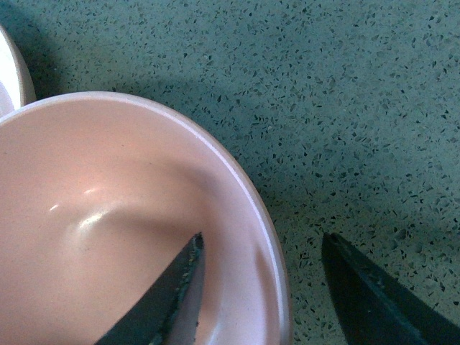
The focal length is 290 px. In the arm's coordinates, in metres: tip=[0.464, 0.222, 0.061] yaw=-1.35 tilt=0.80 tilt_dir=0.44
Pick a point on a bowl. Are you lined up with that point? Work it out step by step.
Bowl: pixel (112, 179)
Where the gripper would land if lowered vertically: (252, 240)
Gap right in the picture ~ -0.068 m
Gap up in the picture ~ 0.027 m
Picture right, in the arm's axes = (cos(yaw), sin(yaw)) = (cos(-1.35), sin(-1.35)) = (0.219, -0.976)
Picture up, in the arm's axes = (-sin(yaw), cos(yaw)) = (0.976, 0.219)
Move = gap right * picture right + gap up * picture up = -0.068 * (0.219, -0.976) + 0.027 * (0.976, 0.219) = (0.011, 0.072) m
Target = tip + move = (0.464, 0.222) + (0.011, 0.072) = (0.475, 0.294) m
Distance to move = sqrt(0.011**2 + 0.072**2) = 0.073 m
Lined up (within 0.02 m)? 0.073 >= 0.02, so no
